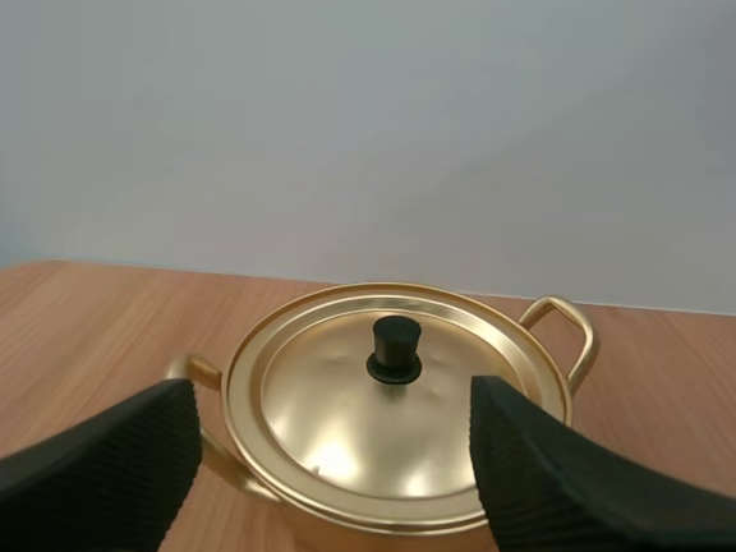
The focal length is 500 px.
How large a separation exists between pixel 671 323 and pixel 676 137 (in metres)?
0.159

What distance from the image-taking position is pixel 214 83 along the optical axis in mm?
367

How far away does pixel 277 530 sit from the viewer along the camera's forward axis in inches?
9.61

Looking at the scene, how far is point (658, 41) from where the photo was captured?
1.075 ft

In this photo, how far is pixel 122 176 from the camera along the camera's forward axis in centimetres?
41.4

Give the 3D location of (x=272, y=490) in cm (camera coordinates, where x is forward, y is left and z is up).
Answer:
(18.2, 3.4, -7.8)

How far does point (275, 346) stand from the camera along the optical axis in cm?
25.3

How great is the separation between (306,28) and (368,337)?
226 millimetres

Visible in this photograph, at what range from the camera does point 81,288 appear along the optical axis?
425mm

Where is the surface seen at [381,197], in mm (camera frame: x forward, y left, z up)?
(403, -11, 64)

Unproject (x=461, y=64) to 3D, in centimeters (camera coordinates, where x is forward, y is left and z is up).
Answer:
(34.5, -6.6, 14.9)

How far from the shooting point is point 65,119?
0.392 metres

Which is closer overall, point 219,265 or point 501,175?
point 501,175

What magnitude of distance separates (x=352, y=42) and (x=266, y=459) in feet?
0.919

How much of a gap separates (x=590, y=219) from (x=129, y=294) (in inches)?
15.15

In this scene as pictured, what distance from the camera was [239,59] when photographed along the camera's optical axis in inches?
14.02

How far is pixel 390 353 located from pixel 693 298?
0.352m

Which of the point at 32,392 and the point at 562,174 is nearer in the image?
the point at 32,392

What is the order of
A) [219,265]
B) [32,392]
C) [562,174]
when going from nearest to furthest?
[32,392] → [562,174] → [219,265]

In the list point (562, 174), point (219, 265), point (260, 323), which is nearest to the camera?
point (260, 323)

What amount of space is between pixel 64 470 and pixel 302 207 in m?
0.351

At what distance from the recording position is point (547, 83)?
347mm
